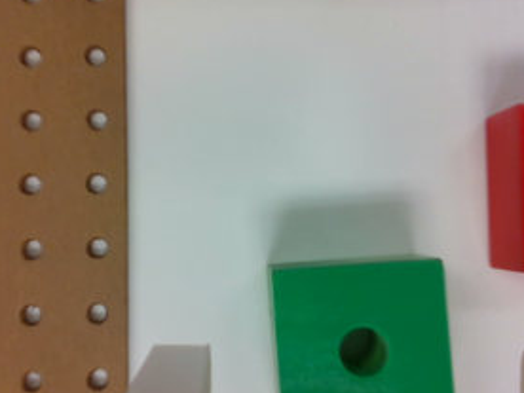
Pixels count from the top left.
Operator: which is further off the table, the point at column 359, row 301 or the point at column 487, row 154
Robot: point at column 359, row 301
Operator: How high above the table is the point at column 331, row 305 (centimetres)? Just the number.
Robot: 3
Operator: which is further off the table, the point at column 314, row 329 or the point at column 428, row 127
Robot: point at column 314, row 329
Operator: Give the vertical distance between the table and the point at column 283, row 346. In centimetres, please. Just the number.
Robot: 3
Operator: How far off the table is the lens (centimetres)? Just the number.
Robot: 23
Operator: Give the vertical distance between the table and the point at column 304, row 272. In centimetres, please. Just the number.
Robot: 3
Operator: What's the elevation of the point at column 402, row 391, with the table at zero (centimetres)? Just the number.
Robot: 3
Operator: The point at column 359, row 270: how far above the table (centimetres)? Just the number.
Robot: 3
